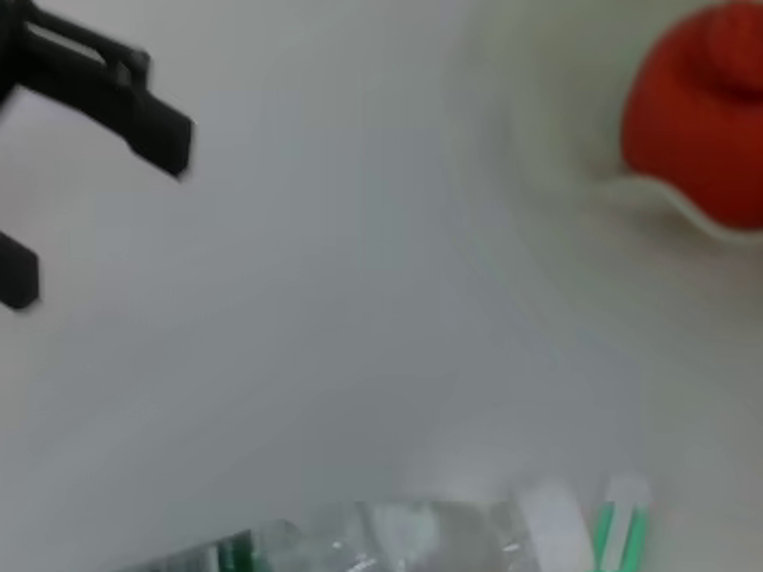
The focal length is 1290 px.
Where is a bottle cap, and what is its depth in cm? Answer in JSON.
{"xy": [551, 510], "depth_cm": 42.3}
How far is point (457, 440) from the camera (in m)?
0.454
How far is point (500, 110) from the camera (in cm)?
54.2
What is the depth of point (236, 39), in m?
0.591
